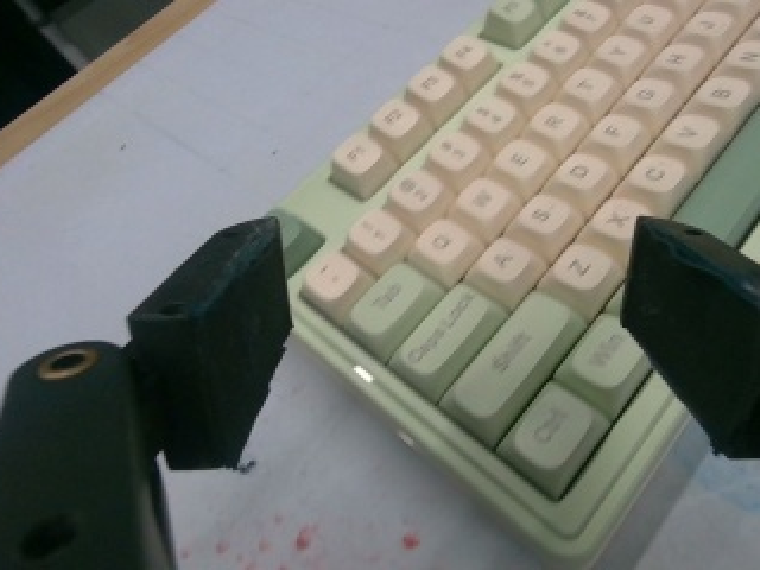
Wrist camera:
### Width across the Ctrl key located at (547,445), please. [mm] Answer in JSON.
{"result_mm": 16}

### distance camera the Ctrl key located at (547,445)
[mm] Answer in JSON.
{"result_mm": 117}

